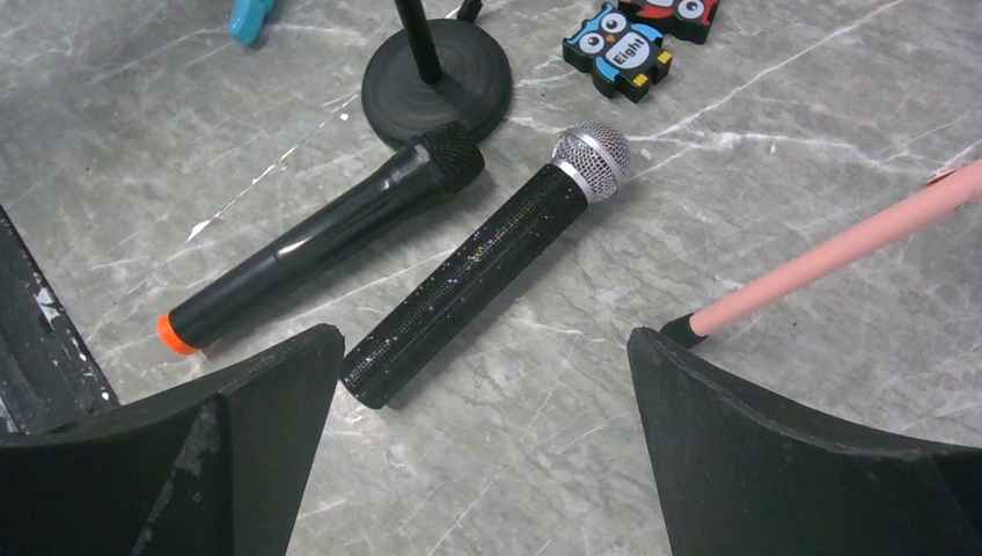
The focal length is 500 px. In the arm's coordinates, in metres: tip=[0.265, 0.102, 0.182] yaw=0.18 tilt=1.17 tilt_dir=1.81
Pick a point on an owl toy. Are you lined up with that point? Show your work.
Owl toy: pixel (615, 51)
Spot straight below the gripper: (529, 388)
Gap right in the image ≈ 0.066 m
Gap up in the image ≈ 0.231 m
Image right, in the arm's axes = (cos(yaw), sin(yaw)) = (cos(0.18), sin(0.18)) = (0.984, 0.179)
Image up, in the arm's axes = (-sin(yaw), cos(yaw)) = (-0.179, 0.984)
Move = gap right × image right + gap up × image up = 0.066 × (0.984, 0.179) + 0.231 × (-0.179, 0.984) = (0.024, 0.239) m
Goal = tip + move = (0.265, 0.102) + (0.024, 0.239) = (0.289, 0.341) m
Length of the move = √(0.024² + 0.239²) = 0.240 m
Lined up (within 0.02 m)? 0.240 ≥ 0.02, so no
